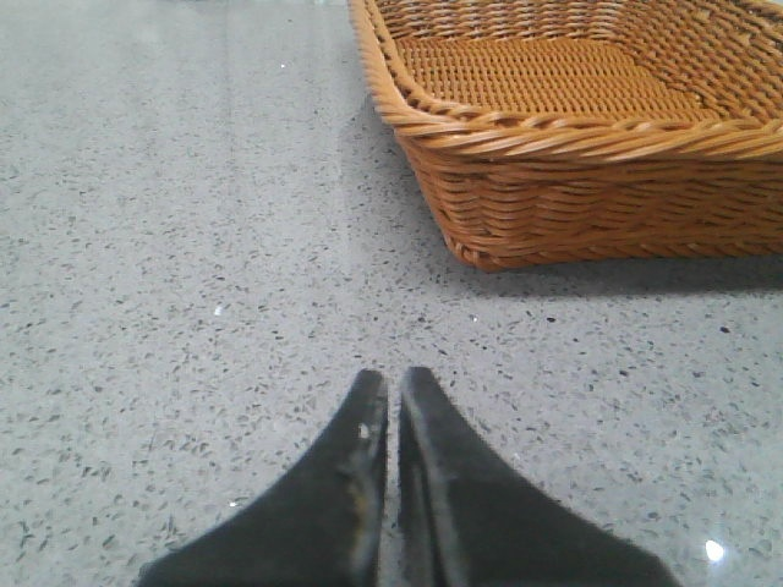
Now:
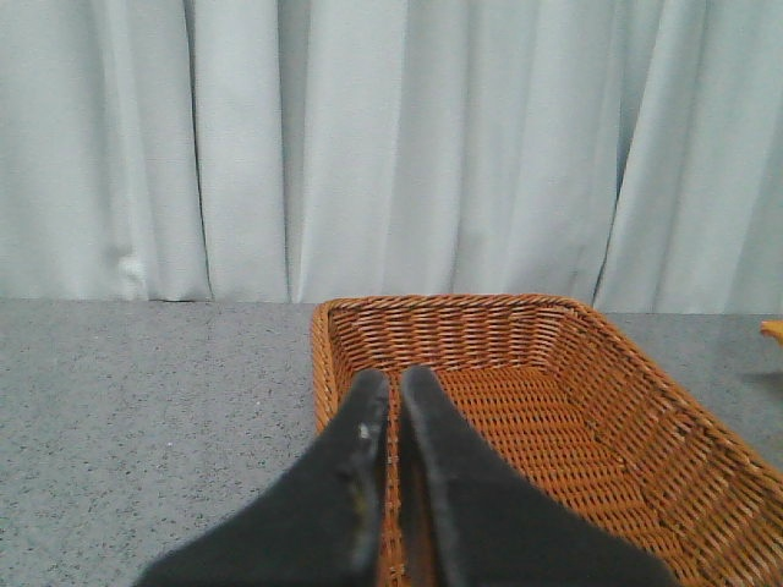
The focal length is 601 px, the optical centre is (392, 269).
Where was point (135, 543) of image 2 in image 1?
[157, 151]
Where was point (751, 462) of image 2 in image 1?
out of view
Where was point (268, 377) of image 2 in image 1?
[292, 51]
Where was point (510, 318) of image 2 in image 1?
out of view
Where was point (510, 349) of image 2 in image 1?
[568, 20]
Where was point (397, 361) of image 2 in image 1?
[437, 30]
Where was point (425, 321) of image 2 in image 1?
out of view
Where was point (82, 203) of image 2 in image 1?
out of view
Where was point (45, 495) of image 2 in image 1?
[55, 119]
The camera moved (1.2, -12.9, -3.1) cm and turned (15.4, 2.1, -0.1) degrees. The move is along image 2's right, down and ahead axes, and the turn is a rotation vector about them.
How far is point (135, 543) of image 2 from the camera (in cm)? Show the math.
Match in image 1: (157, 151)
Lens distortion: small
Without the rotation = (157, 151) rotated by (-15.4, -2.1, 0.1) degrees = (135, 313)
Shift in y = 313 - 543 = -230 px
Pixels from centre = 313 - 269 = 44 px
Depth = (focal length · move down - pixels from centre · move ahead) / shift = (601 · (-12.9) - 44 · (-3.1)) / (-230) = (-7752.9 - (-136.4)) / (-230) = -7616.5 / (-230) = 33.1 cm
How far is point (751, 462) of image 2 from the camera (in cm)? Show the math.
Match in image 1: out of view, so can't triangulate
Estimated depth ≈ 33.0 cm
